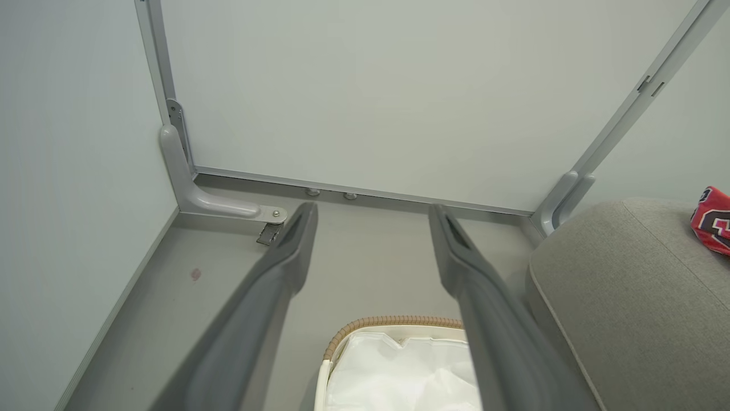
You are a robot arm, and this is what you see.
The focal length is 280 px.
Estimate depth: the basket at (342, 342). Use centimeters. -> 37.1 cm
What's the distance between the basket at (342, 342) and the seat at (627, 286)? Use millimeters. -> 431 mm
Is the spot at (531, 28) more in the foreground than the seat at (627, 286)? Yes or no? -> No
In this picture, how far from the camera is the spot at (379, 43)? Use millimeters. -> 507 mm
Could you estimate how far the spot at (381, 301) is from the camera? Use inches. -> 23.0 in
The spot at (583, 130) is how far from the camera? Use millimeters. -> 661 mm
